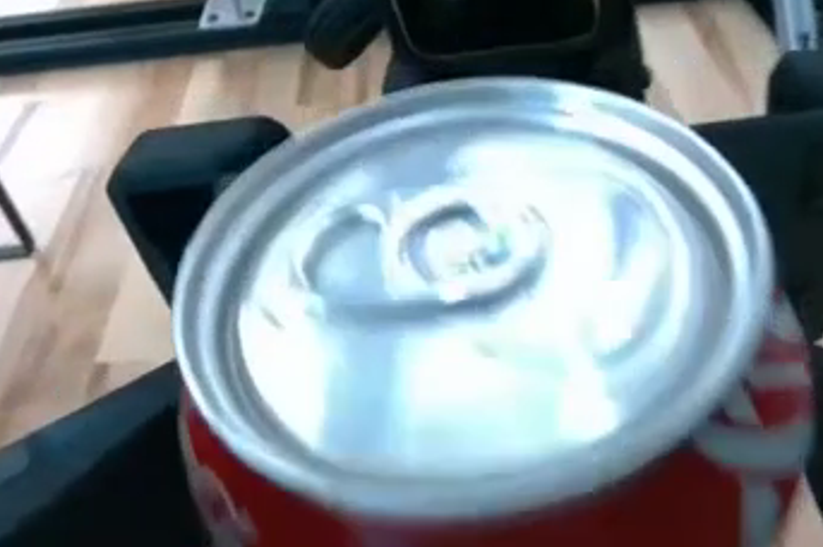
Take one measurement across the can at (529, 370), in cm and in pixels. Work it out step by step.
Real span ~ 5.9 cm
Endpoints: (181, 370), (807, 370)
Span in pixels = 807 - 181 = 626 px
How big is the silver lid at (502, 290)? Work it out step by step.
Real span ~ 5.5 cm
Endpoints: (183, 371), (765, 225)
Span in pixels = sqrt((765 - 183)**2 + (371 - 225)**2) = 600 px
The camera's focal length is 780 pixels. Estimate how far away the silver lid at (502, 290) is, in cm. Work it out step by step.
Distance from the camera = focal length * real span / span in pixels = 780 * 5.5 / 600 = 7.2 cm
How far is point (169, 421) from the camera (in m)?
0.082
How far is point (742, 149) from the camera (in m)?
0.141
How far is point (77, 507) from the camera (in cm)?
6.6
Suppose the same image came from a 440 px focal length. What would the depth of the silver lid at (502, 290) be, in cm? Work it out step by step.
Distance from the camera = focal length * real span / span in pixels = 440 * 5.5 / 600 = 4.0 cm
